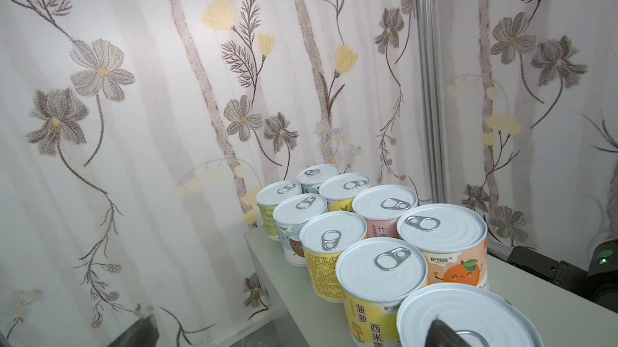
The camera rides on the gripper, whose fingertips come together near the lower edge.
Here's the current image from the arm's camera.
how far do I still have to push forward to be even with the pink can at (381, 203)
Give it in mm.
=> 213 millimetres
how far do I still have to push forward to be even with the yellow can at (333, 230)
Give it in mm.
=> 181 millimetres
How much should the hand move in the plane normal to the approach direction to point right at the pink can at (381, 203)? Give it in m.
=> right 0.114 metres, down 0.087 metres
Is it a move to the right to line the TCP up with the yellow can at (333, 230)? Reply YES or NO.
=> YES
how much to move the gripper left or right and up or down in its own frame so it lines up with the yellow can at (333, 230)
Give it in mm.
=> right 52 millimetres, down 100 millimetres
